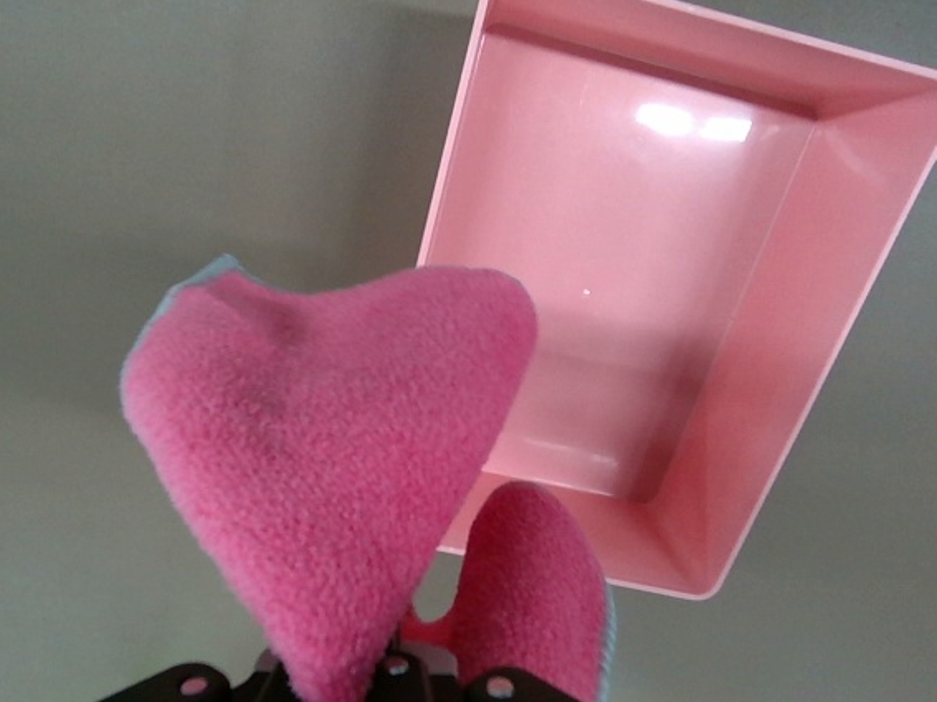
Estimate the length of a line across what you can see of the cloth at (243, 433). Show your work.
Actual size ≈ 8.1 cm
Edges: (120, 375), (446, 528)
Size in pixels = √((446 − 120)² + (528 − 375)²) = 360 px
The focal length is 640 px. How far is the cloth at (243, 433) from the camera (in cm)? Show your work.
Distance = focal length × actual size / size in pixels = 640 × 8.1 / 360 = 14.4 cm
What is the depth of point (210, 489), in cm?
12.6
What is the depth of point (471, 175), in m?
0.41
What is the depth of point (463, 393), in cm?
15.2
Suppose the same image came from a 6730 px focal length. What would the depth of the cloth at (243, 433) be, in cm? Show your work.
Distance = focal length × actual size / size in pixels = 6730 × 8.1 / 360 = 151.4 cm
